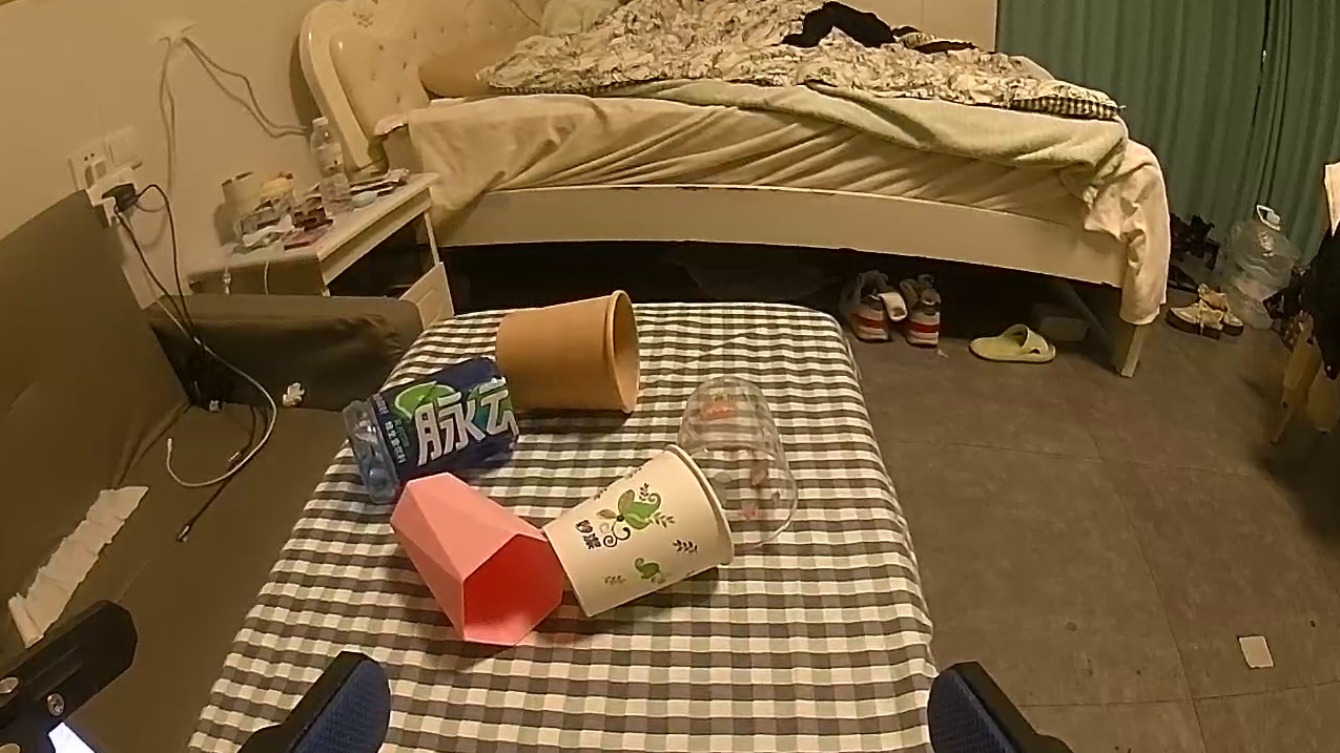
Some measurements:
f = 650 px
Roughly how far is the brown paper cup @ (559, 354) from the white leaf-printed paper cup @ (653, 529) in the actual scene?
=> The distance of the brown paper cup @ (559, 354) from the white leaf-printed paper cup @ (653, 529) is about 17.2 centimetres.
I'd like to know the width of the brown paper cup @ (559, 354).
=> Edge to edge, the brown paper cup @ (559, 354) spans 7.3 centimetres.
Width of the white leaf-printed paper cup @ (653, 529) please.
=> The width across the white leaf-printed paper cup @ (653, 529) works out to 8.1 centimetres.
Give me the longest visible dimension of the brown paper cup @ (559, 354).
=> Tip to tip, the brown paper cup @ (559, 354) measures about 10.2 centimetres.
How far does the camera sit from the white leaf-printed paper cup @ (653, 529)?
=> In camera coordinates, the white leaf-printed paper cup @ (653, 529) has a depth of 31.0 centimetres.
